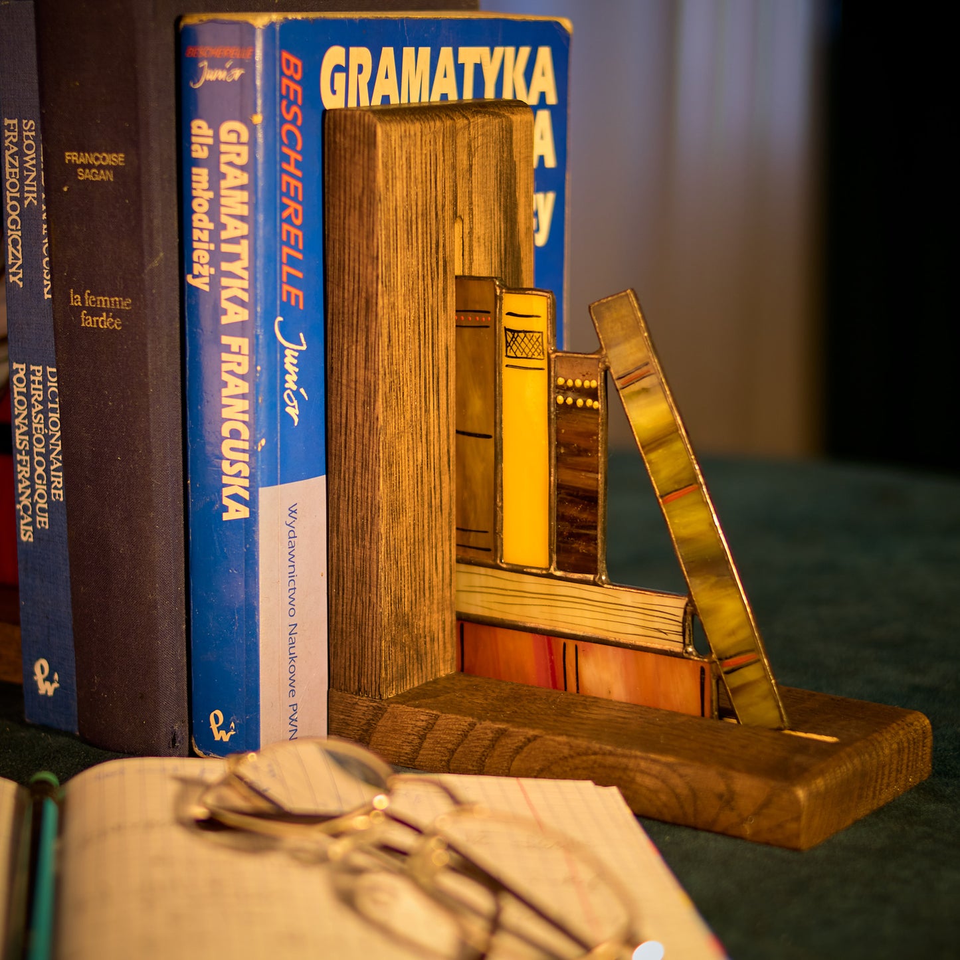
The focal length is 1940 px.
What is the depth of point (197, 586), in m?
0.523
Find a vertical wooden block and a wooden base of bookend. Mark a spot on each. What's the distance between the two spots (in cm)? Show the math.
Vertical wooden block: at (406, 365), depth ≈ 52.4 cm
Wooden base of bookend: at (660, 750), depth ≈ 49.2 cm
Gap in the image plane ≈ 11.9 cm
Depth gap = 52.4 - 49.2 = 3.2 cm
Total distance = √(gap in the image plane² + depth gap²) = √(11.9² + 3.2²) = 12.3 cm
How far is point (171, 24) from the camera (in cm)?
49.8
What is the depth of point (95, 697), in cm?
53.6
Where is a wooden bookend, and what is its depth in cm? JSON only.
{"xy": [411, 550], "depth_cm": 53.3}
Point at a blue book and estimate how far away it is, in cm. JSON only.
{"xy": [283, 319], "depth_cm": 51.0}
